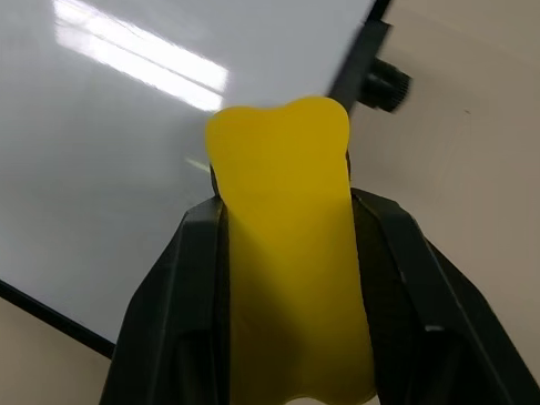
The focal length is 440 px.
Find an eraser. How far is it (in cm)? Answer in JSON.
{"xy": [287, 257], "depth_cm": 8.7}
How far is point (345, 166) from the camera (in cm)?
9.4
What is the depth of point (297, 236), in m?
0.09
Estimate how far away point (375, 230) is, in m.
0.08
